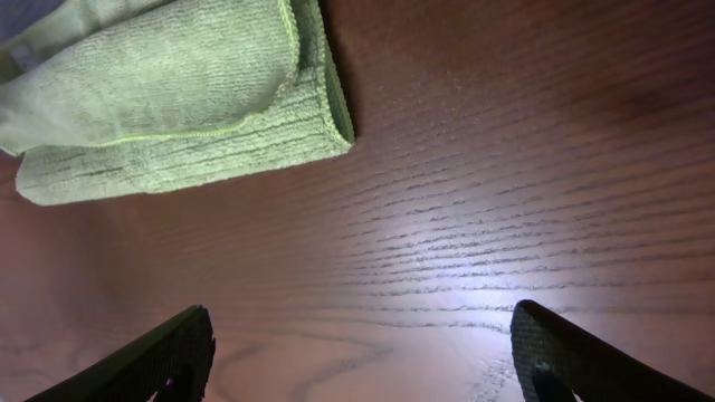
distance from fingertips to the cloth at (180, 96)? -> 16.4 centimetres
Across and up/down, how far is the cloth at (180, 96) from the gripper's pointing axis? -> left: 9.5 centimetres and up: 4.1 centimetres
